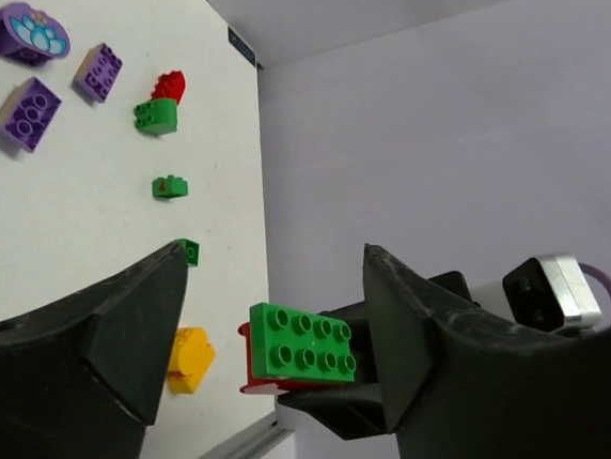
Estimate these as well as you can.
To help a person at the camera spot the green brick at pixel (x=297, y=346), should I tell them it's left or right of the green lego at pixel (x=157, y=116)?
Right.

Using top-left origin pixel coordinates, which of the green brick at pixel (x=297, y=346) or the green lego at pixel (x=157, y=116) has the minimum vertical coordinate?
The green lego.

On which side of the green lego at pixel (x=157, y=116), right or left as the camera sees it, should a brace go so it doesn't tip when the gripper pulls it sideways?
Right.

